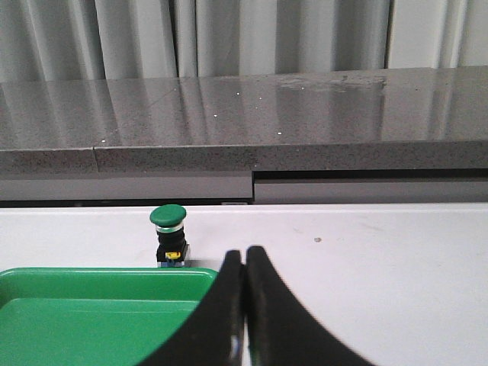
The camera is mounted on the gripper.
[request] Which way does the green tray at pixel (65,316) travel if it's shoved inward, toward the photo's middle, left or right?
[reply] Right
[request] Does the green button at pixel (168,215) lie within pixel columns 0 to width / 2?
[reply] Yes
